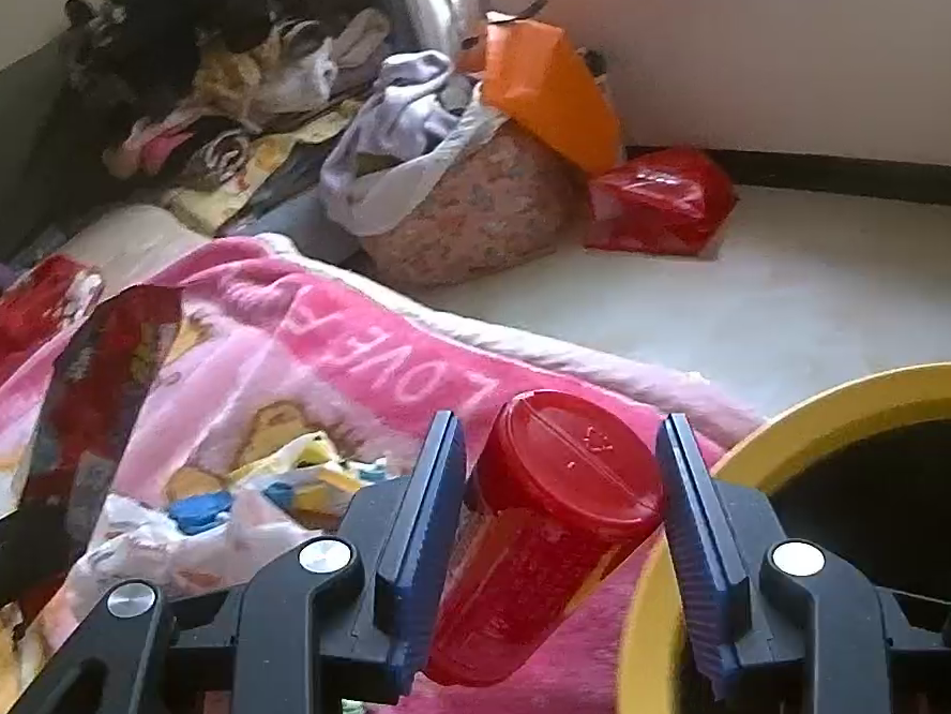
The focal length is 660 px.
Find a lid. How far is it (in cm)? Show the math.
Position in the image: (579, 463)
Edge pixels: (500, 416), (661, 510)
Apparent span = √((661 - 500)² + (510 - 416)²) = 186 px
Actual span ≈ 3.1 cm
Depth = focal length · actual span / apparent span = 660 · 3.1 / 186 = 11.0 cm
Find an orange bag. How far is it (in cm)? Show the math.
Position in the image: (539, 80)
Edge pixels: (486, 40), (620, 133)
Apparent span = √((620 - 486)² + (133 - 40)²) = 163 px
Actual span ≈ 39.8 cm
Depth = focal length · actual span / apparent span = 660 · 39.8 / 163 = 161.2 cm
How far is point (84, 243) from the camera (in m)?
1.374
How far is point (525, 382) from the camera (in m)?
0.405
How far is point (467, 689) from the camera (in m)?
0.240
